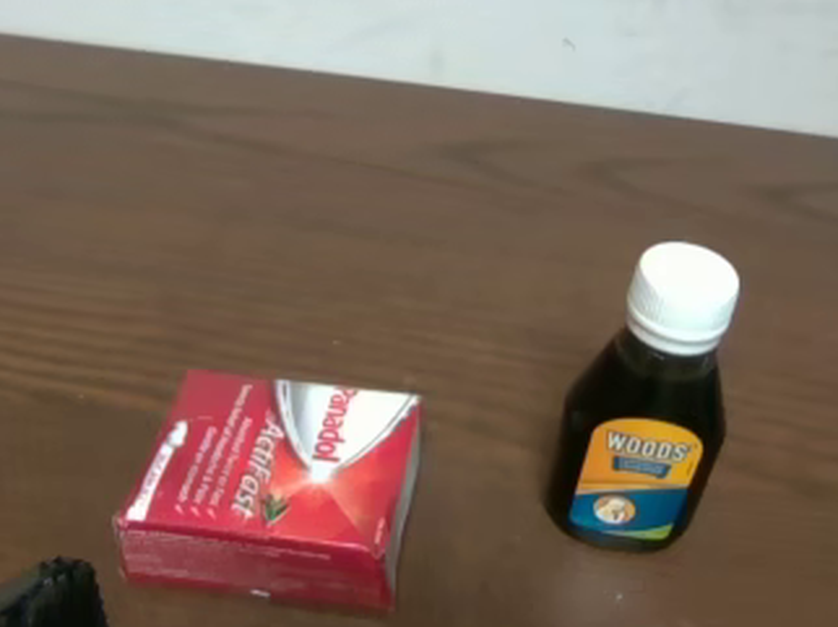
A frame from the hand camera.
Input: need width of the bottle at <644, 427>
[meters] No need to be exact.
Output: 0.05m
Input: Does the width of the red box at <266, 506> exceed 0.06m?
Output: yes
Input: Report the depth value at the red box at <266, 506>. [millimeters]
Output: 261mm
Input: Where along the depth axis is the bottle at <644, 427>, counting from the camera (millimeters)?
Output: 263mm
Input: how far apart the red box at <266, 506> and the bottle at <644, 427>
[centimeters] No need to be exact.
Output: 12cm
